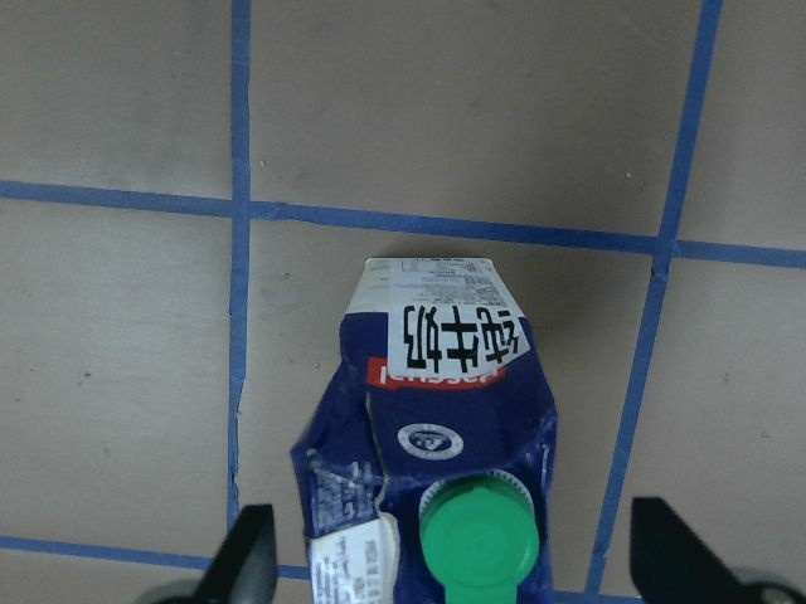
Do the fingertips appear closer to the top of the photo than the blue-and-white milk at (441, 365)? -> No
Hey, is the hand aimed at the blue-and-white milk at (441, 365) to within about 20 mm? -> No
